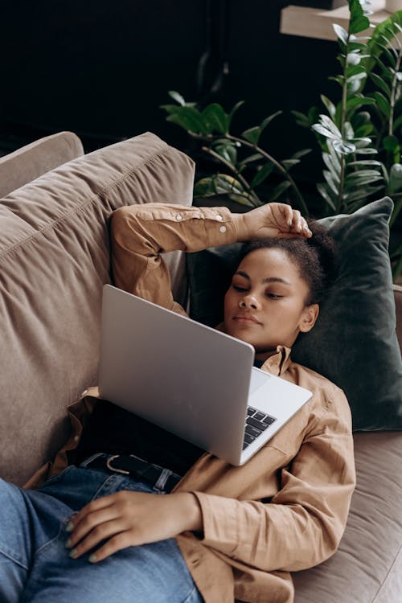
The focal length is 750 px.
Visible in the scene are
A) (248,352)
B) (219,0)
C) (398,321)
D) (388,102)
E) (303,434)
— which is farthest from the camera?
(219,0)

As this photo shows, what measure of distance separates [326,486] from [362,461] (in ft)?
0.78

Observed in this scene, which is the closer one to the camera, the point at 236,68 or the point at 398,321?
the point at 398,321

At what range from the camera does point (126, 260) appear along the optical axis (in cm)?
149

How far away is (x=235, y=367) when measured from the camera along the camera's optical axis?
1083mm

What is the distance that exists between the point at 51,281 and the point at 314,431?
0.55m

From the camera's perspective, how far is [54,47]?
3.51 m

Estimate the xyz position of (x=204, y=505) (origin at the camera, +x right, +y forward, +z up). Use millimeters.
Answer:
(6, 1156, -315)

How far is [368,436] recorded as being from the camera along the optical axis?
5.06 ft

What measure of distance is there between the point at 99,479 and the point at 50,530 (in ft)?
0.37

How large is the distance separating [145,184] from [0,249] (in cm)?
41

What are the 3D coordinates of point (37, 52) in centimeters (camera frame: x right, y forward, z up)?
(-78, 355, 118)

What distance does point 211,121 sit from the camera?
2.10m

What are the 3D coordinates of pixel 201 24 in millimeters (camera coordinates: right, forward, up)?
(2, 3145, 1166)

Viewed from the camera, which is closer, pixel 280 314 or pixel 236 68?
pixel 280 314

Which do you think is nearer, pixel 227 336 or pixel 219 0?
pixel 227 336

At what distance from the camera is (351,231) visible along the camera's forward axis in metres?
1.60

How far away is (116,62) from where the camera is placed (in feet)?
11.2

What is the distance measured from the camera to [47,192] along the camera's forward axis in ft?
4.80

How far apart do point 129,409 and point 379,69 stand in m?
1.88

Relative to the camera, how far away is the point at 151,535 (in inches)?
44.1

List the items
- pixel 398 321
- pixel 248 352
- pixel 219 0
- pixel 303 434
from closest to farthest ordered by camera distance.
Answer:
1. pixel 248 352
2. pixel 303 434
3. pixel 398 321
4. pixel 219 0

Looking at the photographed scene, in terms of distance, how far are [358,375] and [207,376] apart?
1.68ft
